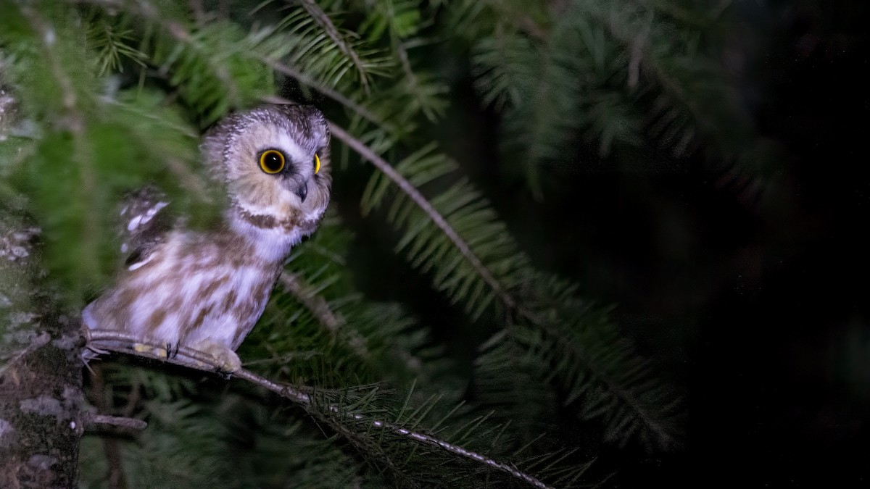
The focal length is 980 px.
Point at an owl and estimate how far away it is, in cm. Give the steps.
Position in the image: (230, 251)
Edges: (92, 356), (319, 113)
Span in the image = √((319 - 92)² + (356 - 113)²) = 333 px
Real span ≈ 18.0 cm
Distance = focal length · real span / span in the image = 980 · 18.0 / 333 = 53.0 cm
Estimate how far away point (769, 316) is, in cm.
68.8
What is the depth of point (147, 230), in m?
0.515
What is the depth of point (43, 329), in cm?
37.6
